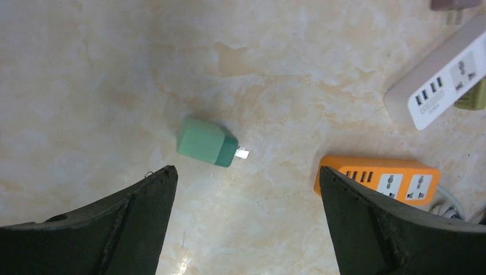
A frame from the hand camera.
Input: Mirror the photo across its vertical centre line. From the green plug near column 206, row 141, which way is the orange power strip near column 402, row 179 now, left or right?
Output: Left
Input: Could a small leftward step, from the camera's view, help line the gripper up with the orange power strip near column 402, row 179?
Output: No
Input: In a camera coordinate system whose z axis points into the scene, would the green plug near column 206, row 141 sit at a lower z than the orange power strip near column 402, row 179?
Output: Yes
